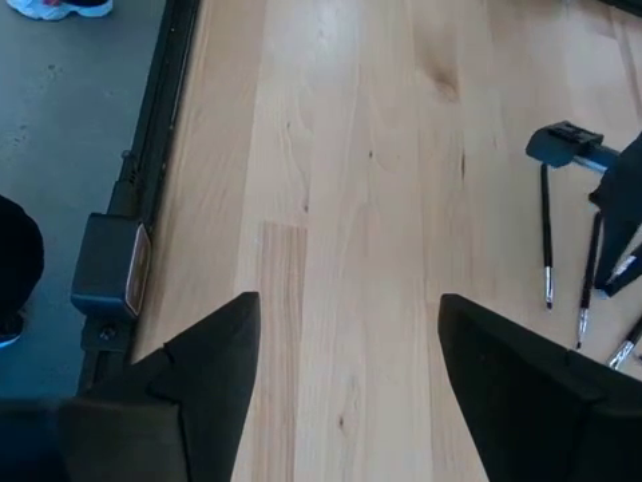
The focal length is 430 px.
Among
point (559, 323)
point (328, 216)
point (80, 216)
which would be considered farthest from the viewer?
point (80, 216)

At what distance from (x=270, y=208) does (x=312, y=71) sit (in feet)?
0.429

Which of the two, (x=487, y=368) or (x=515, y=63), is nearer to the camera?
(x=487, y=368)

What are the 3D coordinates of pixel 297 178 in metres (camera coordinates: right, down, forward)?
(-0.017, -0.046, 0.321)

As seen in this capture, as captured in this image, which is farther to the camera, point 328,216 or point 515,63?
point 515,63

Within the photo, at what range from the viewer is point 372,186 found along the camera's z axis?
34.0 cm

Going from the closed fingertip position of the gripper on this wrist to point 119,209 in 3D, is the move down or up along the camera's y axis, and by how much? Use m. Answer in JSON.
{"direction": "up", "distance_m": 0.035}

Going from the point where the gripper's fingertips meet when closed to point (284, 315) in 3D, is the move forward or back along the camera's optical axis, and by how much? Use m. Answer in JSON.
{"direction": "forward", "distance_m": 0.175}

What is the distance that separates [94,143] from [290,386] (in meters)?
1.092

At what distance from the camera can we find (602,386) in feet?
0.207

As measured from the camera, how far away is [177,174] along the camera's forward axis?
0.293 m

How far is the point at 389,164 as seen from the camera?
353 mm

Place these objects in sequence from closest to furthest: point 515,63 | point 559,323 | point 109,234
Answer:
point 109,234 < point 559,323 < point 515,63

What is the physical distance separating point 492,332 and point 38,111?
1.338 metres

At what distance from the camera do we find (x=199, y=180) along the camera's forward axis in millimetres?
296

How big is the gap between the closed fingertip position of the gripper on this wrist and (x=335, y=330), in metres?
0.188

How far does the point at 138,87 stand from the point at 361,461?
1.237 m

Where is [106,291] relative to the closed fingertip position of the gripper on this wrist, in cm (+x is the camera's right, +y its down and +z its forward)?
(-10.9, 0.6, 9.2)

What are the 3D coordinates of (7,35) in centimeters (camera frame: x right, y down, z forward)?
(-85.5, -55.9, 115.7)

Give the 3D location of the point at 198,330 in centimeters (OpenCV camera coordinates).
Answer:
(-2.3, 1.7, 8.2)

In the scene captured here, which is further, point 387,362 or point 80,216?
point 80,216

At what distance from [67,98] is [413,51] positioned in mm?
1091

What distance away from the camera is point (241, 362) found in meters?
0.088

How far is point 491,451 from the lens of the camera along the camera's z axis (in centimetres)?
8.3

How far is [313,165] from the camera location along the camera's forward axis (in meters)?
0.329

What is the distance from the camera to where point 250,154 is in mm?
315

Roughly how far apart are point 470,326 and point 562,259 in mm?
343
